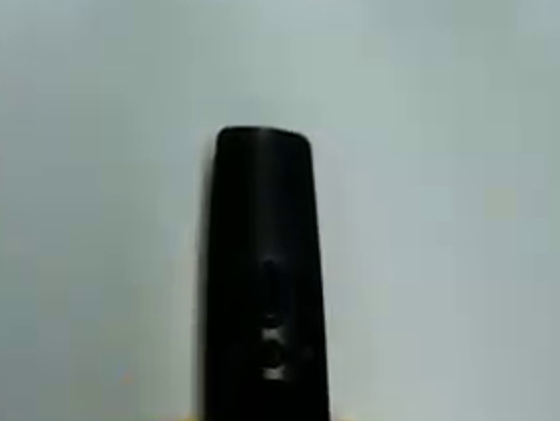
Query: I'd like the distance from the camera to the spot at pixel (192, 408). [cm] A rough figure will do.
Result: About 13 cm.
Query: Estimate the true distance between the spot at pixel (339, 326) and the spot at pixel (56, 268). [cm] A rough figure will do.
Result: About 11 cm.
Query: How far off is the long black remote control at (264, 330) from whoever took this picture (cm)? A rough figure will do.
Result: About 12 cm.
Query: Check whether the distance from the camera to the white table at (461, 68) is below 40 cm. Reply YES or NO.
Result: YES.
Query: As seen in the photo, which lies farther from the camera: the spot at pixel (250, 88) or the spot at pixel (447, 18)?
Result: The spot at pixel (447, 18).
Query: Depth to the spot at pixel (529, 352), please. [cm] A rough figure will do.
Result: About 14 cm.
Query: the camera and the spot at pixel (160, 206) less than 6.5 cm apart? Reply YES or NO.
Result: NO.
